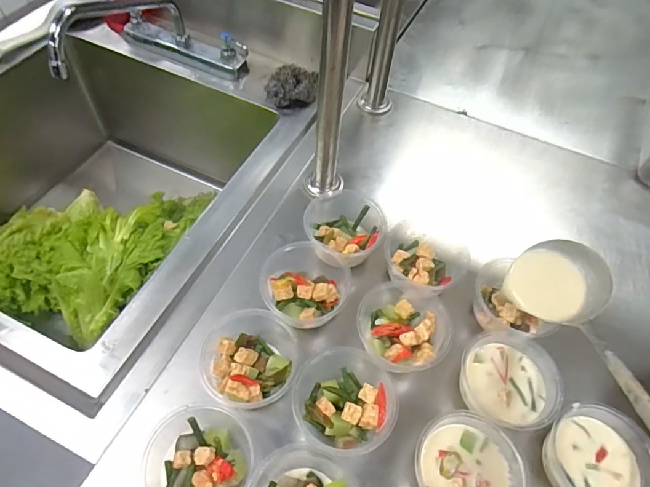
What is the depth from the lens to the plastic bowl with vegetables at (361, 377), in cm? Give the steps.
Opposite edges: (345, 346), (345, 455)
Actual size across the line of sight ~ 11.6 cm
Apparent size = 455 - 346 = 109 px
Focal length ~ 450 px
Depth = focal length * actual size / apparent size = 450 * 11.6 / 109 = 47.9 cm
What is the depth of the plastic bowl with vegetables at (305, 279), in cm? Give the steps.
Opposite edges: (265, 260), (339, 311)
Actual size across the line of sight ~ 10.7 cm
Apparent size = sqrt((339 - 265)**2 + (311 - 260)**2) = 90 px
Depth = focal length * actual size / apparent size = 450 * 10.7 / 90 = 53.5 cm
